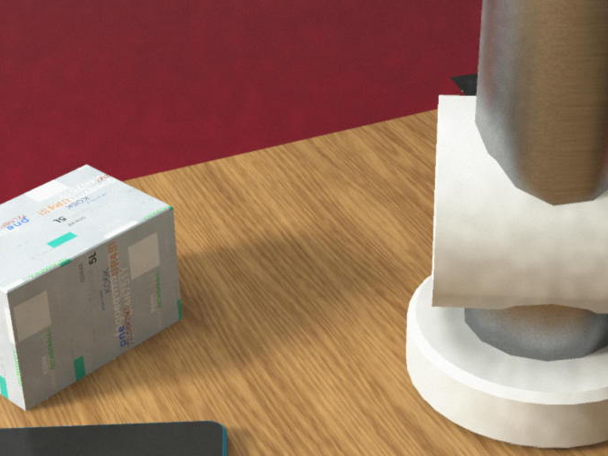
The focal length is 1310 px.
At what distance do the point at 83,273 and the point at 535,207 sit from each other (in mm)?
235

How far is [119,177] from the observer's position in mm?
2691

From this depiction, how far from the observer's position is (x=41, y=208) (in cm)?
71.1

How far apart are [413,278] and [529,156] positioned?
0.206m

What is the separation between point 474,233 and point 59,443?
228 mm

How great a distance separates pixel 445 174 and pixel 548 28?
9.4cm

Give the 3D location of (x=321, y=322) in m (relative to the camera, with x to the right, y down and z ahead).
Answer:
(0.010, 0.054, 0.746)

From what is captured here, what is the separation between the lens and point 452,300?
0.641 metres

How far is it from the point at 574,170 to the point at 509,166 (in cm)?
3.0

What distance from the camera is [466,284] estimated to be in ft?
2.050

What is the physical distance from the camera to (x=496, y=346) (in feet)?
2.177

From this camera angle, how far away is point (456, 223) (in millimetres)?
608

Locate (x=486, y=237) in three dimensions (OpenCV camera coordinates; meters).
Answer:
(0.085, 0.004, 0.608)

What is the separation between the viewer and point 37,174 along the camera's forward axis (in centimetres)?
271.0

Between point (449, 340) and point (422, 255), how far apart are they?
14.0 cm

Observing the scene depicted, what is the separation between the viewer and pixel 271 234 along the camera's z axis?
82.8 cm

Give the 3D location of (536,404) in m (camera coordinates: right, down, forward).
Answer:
(0.112, 0.085, 0.633)

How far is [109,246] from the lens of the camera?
0.686 meters
